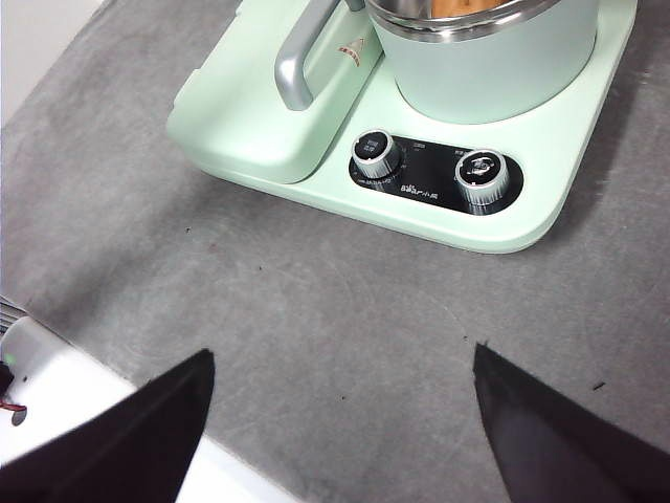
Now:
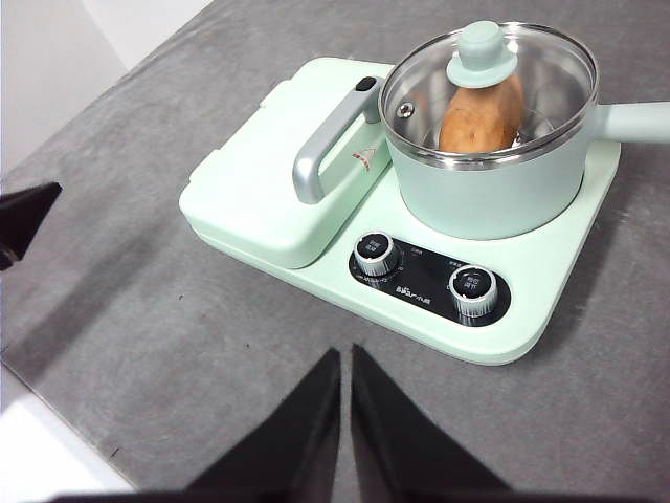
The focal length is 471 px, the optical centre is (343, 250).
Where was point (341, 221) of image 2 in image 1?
[336, 125]
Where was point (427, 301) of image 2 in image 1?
[435, 196]
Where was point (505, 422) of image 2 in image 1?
[526, 308]
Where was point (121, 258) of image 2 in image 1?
[124, 199]
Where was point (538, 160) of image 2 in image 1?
[543, 16]
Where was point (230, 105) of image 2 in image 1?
[209, 23]
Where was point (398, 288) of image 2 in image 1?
[403, 187]
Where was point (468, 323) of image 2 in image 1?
[479, 212]
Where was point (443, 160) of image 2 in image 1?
[438, 32]
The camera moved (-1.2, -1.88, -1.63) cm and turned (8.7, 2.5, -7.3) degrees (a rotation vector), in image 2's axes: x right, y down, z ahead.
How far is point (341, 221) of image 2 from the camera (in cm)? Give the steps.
Same point in image 1: (336, 125)
Lens distortion: small
Without the rotation = (336, 125) rotated by (-8.7, -2.5, 7.3) degrees = (327, 198)
Parallax in y = 198 − 221 = -23 px
Pixels from centre = 198 − 250 = -52 px
Depth = (focal length × move down − pixels from centre × move ahead) / parallax = (471 × (-1.88) − (-52) × (-1.63)) / (-23) = (-885.48 − 84.76) / (-23) = -970.24 / (-23) = 42.2 cm
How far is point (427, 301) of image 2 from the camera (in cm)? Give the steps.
Same point in image 1: (435, 196)
Lens distortion: small
Without the rotation = (435, 196) rotated by (-8.7, -2.5, 7.3) degrees = (415, 278)
Parallax in y = 278 − 301 = -23 px
Pixels from centre = 278 − 250 = 28 px
Depth = (focal length × move down − pixels from centre × move ahead) / parallax = (471 × (-1.88) − 28 × (-1.63)) / (-23) = (-885.48 − (-45.64)) / (-23) = -839.84 / (-23) = 36.5 cm
